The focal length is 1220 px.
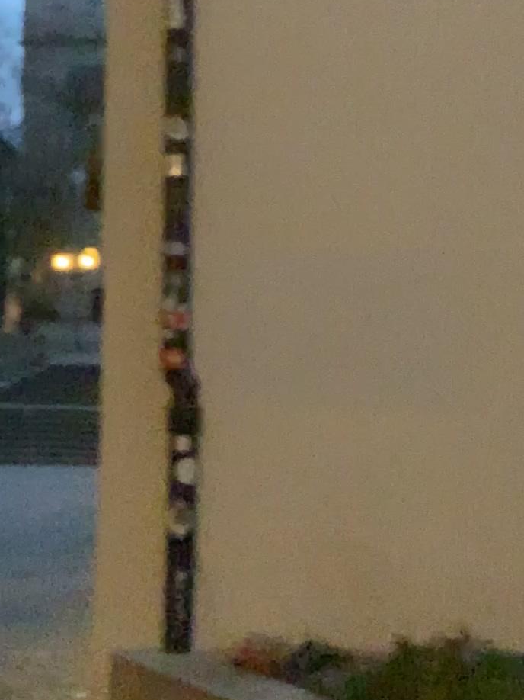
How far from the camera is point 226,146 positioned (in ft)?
15.0

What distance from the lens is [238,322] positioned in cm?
457

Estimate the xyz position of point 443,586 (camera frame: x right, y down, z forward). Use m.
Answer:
(0.65, 0.84, 4.45)

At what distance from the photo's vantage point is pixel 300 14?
4524mm

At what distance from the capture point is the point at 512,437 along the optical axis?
441cm

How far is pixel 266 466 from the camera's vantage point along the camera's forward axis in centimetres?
457

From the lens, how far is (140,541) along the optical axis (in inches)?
181

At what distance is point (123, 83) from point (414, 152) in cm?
112

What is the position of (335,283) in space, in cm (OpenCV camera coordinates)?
(27, -25, 451)

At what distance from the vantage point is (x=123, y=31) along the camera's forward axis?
14.9 ft

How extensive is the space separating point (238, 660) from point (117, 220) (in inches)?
64.9

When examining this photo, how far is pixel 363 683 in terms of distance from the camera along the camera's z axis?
398 centimetres

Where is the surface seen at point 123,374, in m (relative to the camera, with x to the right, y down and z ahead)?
(-0.50, 0.09, 4.46)

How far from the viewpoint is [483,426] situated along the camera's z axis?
4430 mm
